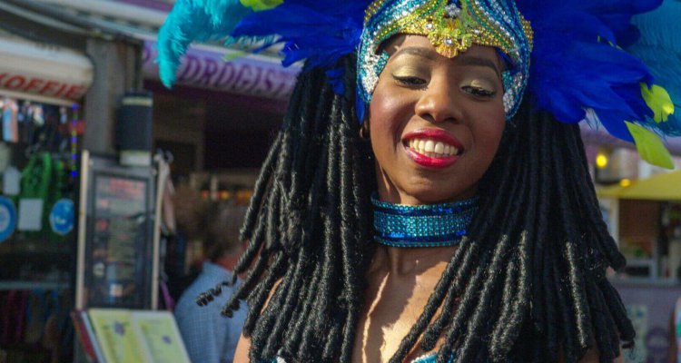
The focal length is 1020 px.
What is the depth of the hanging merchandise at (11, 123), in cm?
496.9
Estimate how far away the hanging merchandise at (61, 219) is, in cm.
537.1
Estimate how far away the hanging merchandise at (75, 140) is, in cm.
511.3
